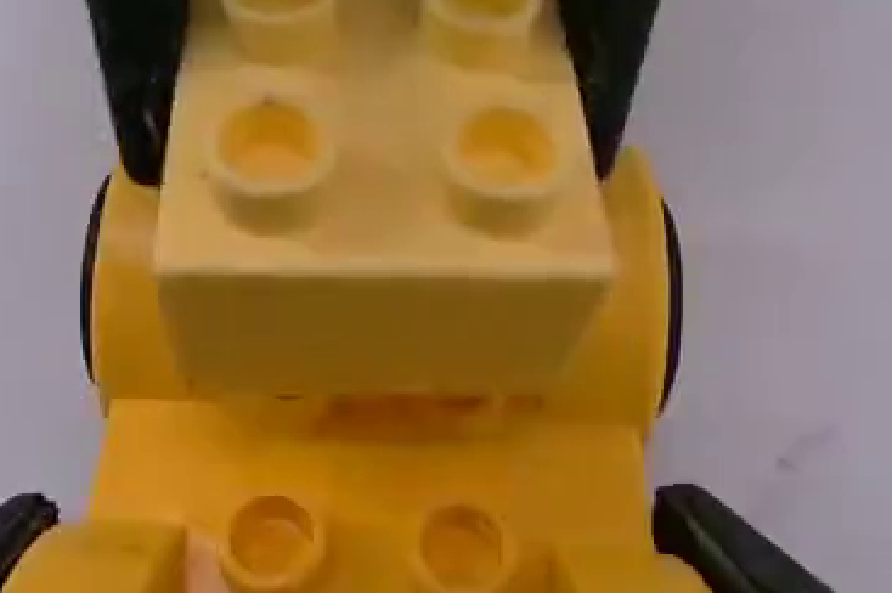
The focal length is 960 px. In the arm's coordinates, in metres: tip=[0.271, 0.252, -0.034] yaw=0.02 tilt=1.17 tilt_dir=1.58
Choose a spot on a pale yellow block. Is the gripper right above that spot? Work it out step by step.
Pale yellow block: at (387, 322)
Where the gripper would land: (362, 545)
Offset right in the image ≈ 0.001 m
Offset up in the image ≈ 0.003 m
Image right, in the arm's axes = (cos(yaw), sin(yaw)) = (cos(0.02), sin(0.02)) = (1.000, 0.020)
Image up, in the arm's axes = (-sin(yaw), cos(yaw)) = (-0.020, 1.000)
Move = offset right * image right + offset up * image up = 0.001 * (1.000, 0.020) + 0.003 * (-0.020, 1.000) = (0.001, 0.003) m
Target = tip + move = (0.271, 0.252) + (0.001, 0.003) = (0.272, 0.255) m
Distance to move = sqrt(0.001^2 + 0.003^2) = 0.003 m
Lined up (within 0.02 m)? 0.003 < 0.02, so yes
